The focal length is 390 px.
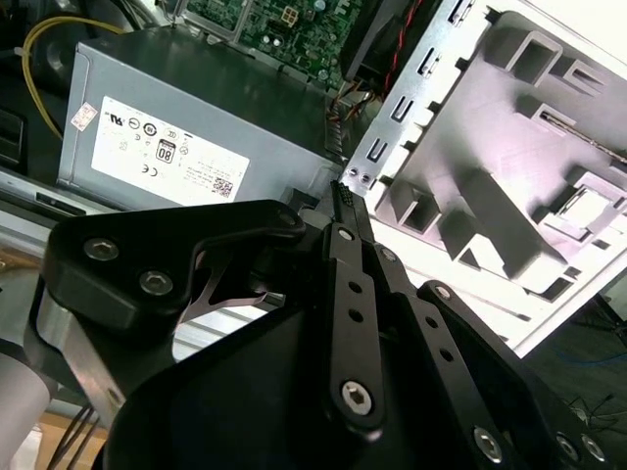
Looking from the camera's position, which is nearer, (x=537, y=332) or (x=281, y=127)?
(x=281, y=127)

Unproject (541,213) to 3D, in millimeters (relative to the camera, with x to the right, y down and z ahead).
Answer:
(227, -18, 382)

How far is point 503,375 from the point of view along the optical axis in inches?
3.72

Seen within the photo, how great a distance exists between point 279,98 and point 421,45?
0.116 meters

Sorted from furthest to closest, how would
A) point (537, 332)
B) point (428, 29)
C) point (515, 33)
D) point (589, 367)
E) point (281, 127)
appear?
point (589, 367) > point (537, 332) > point (515, 33) > point (281, 127) > point (428, 29)

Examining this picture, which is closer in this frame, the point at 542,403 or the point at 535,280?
the point at 542,403

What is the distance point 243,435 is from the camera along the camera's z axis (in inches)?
2.34

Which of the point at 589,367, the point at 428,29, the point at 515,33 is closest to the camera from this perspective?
the point at 428,29

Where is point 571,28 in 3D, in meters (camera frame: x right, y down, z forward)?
(0.202, -0.158, 0.299)

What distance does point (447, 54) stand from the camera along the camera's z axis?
16.1cm

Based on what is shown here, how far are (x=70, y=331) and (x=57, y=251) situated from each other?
1.7 cm

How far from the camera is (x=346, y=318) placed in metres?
0.083

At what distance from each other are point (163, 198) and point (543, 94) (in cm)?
31.4

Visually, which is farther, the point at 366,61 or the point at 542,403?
the point at 366,61

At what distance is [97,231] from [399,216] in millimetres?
303

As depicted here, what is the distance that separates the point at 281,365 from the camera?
2.93 inches

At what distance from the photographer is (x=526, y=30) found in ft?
0.910

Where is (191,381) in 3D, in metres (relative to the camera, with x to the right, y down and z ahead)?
(-0.020, 0.025, 0.063)

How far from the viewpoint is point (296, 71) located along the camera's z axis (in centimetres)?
31.9

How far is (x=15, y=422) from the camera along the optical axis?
379 mm

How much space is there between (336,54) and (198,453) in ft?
1.006

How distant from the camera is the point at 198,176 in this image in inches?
8.32
